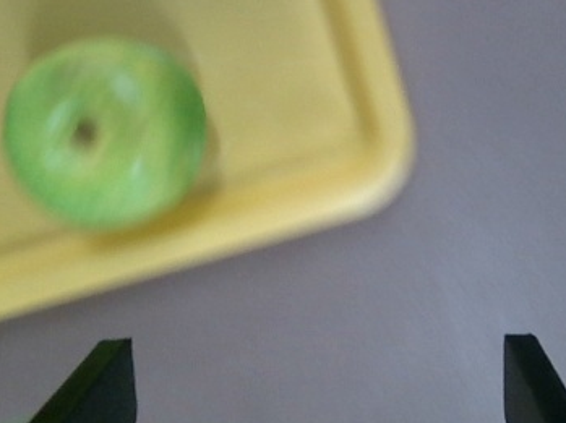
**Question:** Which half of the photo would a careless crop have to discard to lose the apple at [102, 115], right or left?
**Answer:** left

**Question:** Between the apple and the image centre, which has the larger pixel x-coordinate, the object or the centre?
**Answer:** the centre

